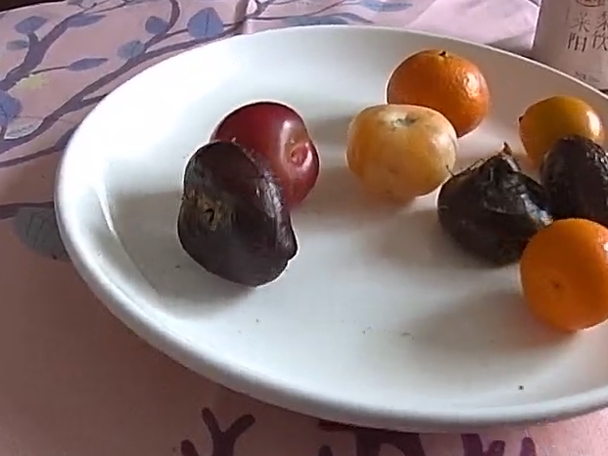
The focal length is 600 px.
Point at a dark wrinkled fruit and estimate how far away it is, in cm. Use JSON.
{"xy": [233, 220], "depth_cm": 17.2}
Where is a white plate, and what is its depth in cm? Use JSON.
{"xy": [380, 326], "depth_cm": 18.5}
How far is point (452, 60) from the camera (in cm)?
25.0
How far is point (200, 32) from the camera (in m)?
0.373
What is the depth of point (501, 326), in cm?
18.8
